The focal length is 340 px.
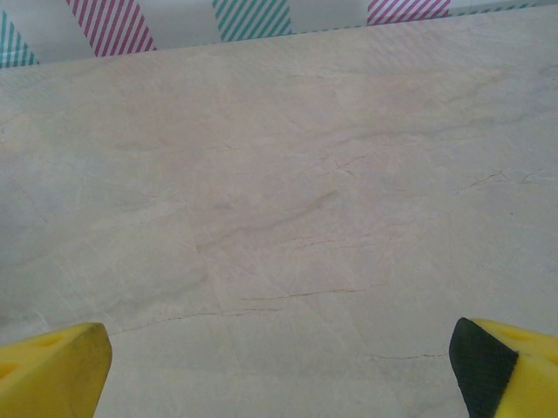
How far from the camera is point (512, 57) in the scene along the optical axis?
29.2 cm

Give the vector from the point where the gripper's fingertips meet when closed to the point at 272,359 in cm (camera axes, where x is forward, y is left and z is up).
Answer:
(6.8, 0.3, -3.5)

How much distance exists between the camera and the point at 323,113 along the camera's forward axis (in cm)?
27.9

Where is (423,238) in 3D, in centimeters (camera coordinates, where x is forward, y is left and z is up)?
(19.0, -8.3, -1.6)

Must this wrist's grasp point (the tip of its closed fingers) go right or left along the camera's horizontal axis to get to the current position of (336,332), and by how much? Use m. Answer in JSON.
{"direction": "right", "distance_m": 0.028}

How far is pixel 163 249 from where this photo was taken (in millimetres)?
213

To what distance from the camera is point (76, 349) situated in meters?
0.080

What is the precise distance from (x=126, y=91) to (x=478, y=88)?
33.0cm

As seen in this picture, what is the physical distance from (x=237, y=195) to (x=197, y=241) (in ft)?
0.140

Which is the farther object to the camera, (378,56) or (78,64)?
(78,64)

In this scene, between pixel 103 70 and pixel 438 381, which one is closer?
pixel 438 381

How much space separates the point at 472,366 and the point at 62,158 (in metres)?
0.324

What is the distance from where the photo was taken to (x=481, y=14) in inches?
13.81

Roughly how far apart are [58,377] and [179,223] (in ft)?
0.507

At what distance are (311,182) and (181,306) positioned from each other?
11.3cm

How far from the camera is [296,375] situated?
0.154 metres

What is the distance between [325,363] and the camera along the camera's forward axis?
0.510 ft

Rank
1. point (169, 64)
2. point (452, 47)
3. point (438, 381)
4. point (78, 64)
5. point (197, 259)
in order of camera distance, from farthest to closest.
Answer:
1. point (78, 64)
2. point (169, 64)
3. point (452, 47)
4. point (197, 259)
5. point (438, 381)

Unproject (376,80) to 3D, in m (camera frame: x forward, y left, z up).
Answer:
(0.299, -0.089, 0.114)

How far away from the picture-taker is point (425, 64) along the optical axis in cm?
30.4

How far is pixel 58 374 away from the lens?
74mm

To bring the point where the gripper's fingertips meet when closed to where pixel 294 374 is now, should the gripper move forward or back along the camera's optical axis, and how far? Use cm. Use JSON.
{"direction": "forward", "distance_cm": 6.2}

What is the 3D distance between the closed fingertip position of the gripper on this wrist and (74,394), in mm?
51

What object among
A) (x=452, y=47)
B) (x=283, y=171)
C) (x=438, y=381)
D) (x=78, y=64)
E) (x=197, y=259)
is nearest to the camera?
(x=438, y=381)

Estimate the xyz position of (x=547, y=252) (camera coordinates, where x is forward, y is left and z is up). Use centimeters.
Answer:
(17.4, -14.0, -2.2)

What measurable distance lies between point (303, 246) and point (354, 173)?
66 mm

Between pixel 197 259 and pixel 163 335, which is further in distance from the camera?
pixel 197 259
